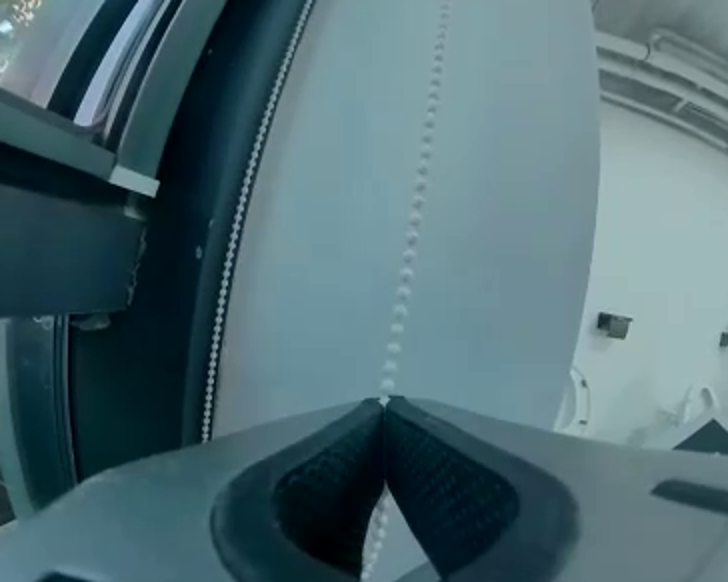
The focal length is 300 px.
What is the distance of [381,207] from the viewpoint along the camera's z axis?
0.18 meters

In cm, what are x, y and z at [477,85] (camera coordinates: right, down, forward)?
(7.5, -13.6, 16.5)

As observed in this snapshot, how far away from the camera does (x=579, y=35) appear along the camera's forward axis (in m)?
0.14

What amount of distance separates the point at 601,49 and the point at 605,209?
96.5cm

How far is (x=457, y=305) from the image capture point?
0.18 meters

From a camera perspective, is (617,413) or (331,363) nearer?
(331,363)

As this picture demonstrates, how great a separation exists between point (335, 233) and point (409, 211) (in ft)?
0.16

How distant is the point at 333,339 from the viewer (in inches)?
7.68

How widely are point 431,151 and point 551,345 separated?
0.470 ft

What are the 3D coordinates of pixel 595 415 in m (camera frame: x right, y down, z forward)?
(1.385, 0.792, 1.514)

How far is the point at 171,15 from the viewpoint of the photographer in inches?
4.56

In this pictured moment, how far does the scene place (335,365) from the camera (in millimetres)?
196

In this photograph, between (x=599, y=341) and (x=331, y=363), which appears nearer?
(x=331, y=363)

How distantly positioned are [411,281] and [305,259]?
7.0 cm

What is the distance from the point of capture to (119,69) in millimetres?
121

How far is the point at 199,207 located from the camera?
0.16m

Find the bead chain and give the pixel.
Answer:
(423, 149)

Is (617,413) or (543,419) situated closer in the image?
(543,419)
